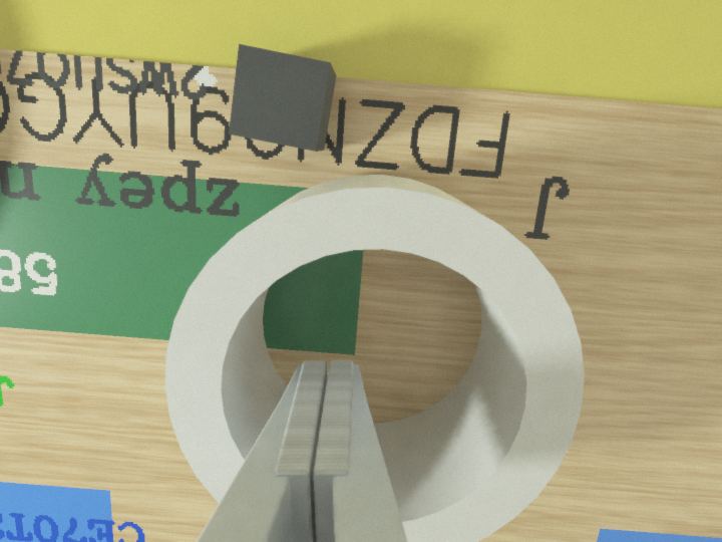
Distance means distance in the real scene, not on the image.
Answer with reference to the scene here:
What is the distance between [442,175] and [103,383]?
5.54 inches

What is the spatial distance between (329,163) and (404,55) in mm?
39

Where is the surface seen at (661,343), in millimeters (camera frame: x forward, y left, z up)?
(164, -104, -25)

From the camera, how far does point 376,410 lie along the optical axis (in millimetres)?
173

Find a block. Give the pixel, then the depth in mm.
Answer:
[282, 98], 123 mm

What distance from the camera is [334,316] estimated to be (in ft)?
0.536

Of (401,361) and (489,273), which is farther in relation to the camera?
(401,361)

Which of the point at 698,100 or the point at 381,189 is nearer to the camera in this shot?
the point at 381,189

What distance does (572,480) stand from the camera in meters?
0.179

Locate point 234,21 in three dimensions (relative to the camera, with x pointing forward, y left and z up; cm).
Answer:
(14.2, 3.8, 7.5)

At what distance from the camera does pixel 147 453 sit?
0.179 meters

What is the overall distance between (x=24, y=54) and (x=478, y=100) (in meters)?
0.139

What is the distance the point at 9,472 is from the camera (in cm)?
18.2

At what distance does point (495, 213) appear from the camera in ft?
0.504

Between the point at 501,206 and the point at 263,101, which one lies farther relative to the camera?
the point at 501,206

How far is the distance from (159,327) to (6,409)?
0.069 m

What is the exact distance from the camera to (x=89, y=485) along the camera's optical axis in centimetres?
18.3

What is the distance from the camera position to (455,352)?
166mm
